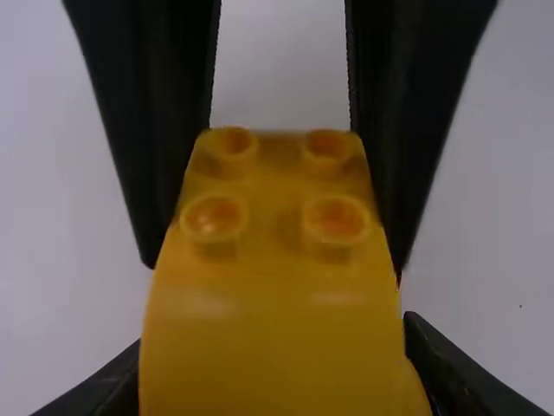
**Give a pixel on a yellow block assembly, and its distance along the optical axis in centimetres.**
x=281, y=339, 5.1 centimeters

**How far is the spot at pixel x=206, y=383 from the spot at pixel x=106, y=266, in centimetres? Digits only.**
9.0

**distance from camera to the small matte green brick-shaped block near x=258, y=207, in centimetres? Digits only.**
Not in this picture

